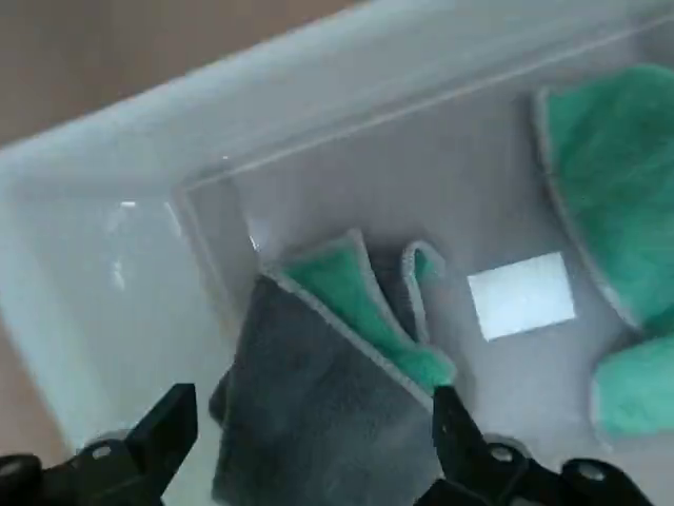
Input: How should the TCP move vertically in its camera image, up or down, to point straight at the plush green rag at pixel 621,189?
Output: up
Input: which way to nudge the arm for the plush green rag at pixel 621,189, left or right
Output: right
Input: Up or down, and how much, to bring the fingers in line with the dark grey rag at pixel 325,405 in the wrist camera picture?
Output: 10 millimetres down
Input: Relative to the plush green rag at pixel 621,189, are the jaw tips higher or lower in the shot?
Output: lower
